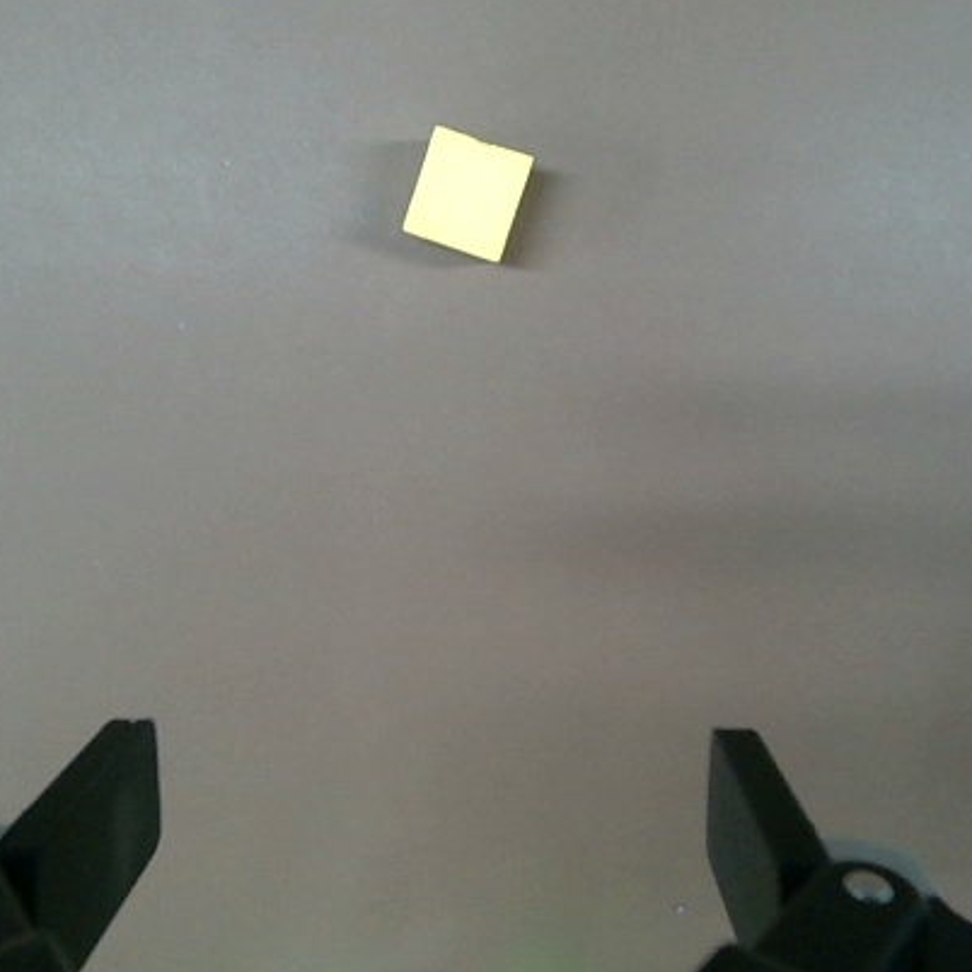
**Question:** How much reach is still needed along the approach axis to get level with the yellow cube near 472,182? A rough figure will do.
**Answer:** About 39 cm, forward only.

